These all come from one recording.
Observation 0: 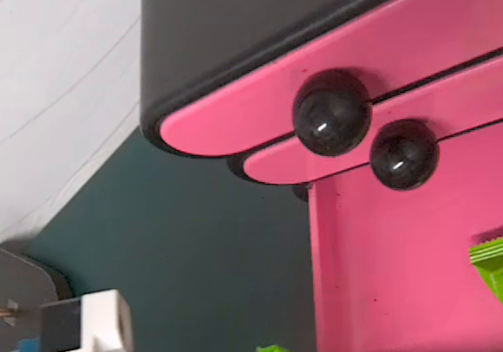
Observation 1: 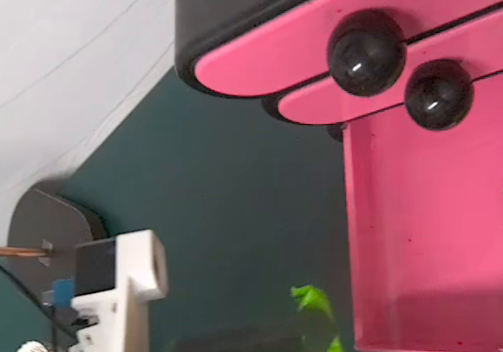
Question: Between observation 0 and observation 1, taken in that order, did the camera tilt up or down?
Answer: Down

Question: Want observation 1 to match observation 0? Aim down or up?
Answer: Up

